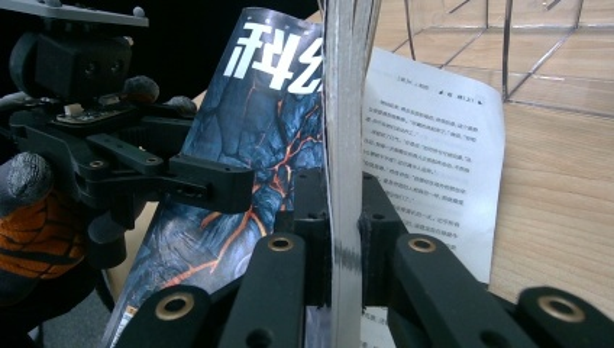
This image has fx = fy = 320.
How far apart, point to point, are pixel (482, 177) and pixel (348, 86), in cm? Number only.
15.3
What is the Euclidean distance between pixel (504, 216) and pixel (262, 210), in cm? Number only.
14.0
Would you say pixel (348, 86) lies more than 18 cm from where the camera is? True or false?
false
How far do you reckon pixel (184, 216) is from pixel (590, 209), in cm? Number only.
21.8
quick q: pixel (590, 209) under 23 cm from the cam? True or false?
true
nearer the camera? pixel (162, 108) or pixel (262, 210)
pixel (262, 210)
